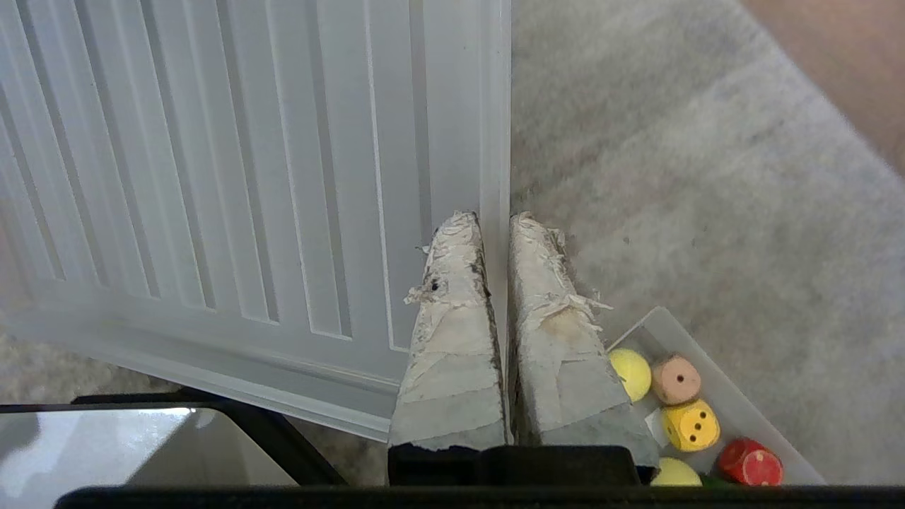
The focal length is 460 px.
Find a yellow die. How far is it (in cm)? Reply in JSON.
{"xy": [691, 425], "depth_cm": 51.7}
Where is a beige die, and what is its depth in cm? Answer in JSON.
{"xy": [676, 379], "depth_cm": 52.9}
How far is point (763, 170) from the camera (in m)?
0.637
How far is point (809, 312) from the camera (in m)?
0.589
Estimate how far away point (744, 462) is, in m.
0.506
